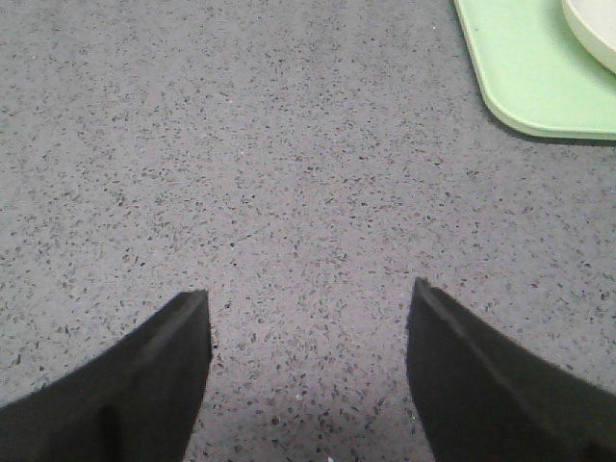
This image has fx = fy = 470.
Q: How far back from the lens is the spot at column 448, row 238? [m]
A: Roughly 0.249 m from the viewpoint.
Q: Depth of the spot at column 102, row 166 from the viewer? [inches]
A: It's roughly 10.5 in from the lens.
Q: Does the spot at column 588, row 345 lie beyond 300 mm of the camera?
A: nope
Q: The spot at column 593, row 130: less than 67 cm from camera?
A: yep
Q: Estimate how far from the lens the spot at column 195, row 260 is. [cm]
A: Maybe 23.3 cm.
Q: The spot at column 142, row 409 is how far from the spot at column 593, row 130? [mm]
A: Roughly 298 mm.
